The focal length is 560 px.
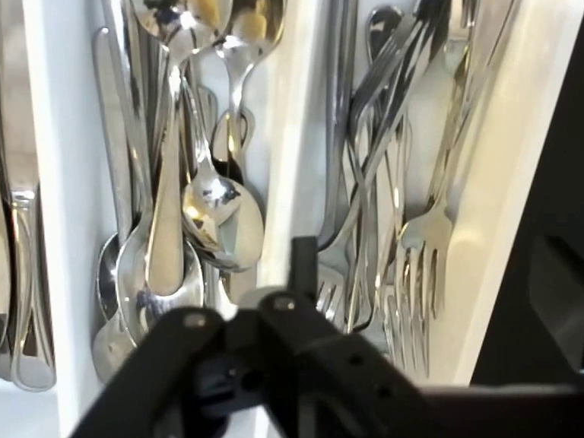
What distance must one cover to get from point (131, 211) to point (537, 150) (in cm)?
18.0

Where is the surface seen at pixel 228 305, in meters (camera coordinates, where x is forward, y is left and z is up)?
(0.290, 0.032, -0.045)

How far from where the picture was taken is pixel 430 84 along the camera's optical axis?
241 mm

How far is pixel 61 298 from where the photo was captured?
0.251 m

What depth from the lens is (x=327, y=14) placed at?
22.8cm

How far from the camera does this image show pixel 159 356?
0.105 m

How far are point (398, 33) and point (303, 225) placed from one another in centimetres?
9.6

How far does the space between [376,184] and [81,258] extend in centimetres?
13.8

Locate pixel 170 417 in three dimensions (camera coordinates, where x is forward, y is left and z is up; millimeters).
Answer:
(92, 20, -32)

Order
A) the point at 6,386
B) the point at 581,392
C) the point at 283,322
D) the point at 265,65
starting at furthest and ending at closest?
the point at 6,386 → the point at 265,65 → the point at 283,322 → the point at 581,392

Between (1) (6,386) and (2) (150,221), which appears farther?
(1) (6,386)

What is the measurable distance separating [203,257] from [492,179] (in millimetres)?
139

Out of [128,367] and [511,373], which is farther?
[511,373]

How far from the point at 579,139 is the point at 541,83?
2.67 inches

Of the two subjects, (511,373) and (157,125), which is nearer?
(157,125)

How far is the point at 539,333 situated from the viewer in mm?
310

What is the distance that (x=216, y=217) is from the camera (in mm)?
260

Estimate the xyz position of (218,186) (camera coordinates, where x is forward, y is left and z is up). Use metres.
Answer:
(0.253, 0.033, 0.015)

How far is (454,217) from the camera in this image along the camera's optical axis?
26.9 cm

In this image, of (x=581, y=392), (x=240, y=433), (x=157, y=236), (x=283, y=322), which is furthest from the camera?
(x=240, y=433)

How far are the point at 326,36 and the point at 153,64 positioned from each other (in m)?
0.072

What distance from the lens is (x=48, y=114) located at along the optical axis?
0.708ft

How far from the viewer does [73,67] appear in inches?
8.86
